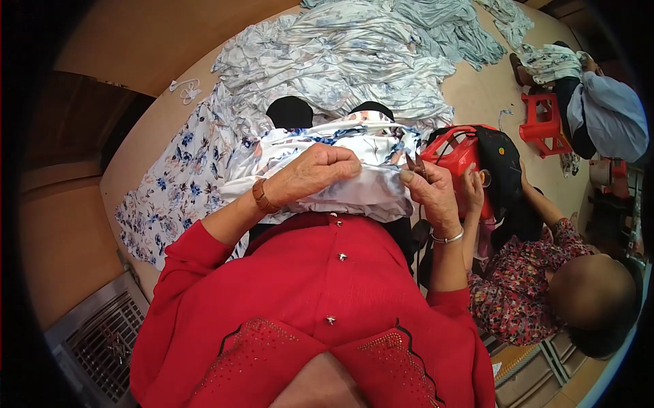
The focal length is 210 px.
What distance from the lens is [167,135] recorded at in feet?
2.393

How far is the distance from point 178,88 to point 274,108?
829 mm

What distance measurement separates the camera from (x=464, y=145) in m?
0.547

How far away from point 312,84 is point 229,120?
371 mm

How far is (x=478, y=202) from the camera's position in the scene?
18.42 inches

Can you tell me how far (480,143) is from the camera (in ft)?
1.543

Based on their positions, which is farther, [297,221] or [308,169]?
[297,221]

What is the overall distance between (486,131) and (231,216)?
0.634 meters

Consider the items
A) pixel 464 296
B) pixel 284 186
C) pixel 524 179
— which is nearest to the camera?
pixel 284 186

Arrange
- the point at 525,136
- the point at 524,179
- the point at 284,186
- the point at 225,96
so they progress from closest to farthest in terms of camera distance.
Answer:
the point at 284,186
the point at 524,179
the point at 225,96
the point at 525,136

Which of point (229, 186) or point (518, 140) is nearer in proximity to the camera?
point (229, 186)

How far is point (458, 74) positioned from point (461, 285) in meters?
0.970

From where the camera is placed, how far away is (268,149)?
1.081 ft

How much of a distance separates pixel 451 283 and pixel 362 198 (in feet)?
0.674

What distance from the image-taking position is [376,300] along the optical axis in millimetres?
176

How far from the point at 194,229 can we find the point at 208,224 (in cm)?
2.8

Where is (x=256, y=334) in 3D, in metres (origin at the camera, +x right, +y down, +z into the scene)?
(-0.060, 0.090, 0.125)

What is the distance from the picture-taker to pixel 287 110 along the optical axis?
401 millimetres

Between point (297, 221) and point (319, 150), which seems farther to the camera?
point (297, 221)

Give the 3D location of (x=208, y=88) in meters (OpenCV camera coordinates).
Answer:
(-0.607, -0.570, 0.705)

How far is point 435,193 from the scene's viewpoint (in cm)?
24.7

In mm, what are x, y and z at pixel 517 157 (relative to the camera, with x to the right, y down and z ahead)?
(533, -159, 440)

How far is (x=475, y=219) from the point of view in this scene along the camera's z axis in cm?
48.4
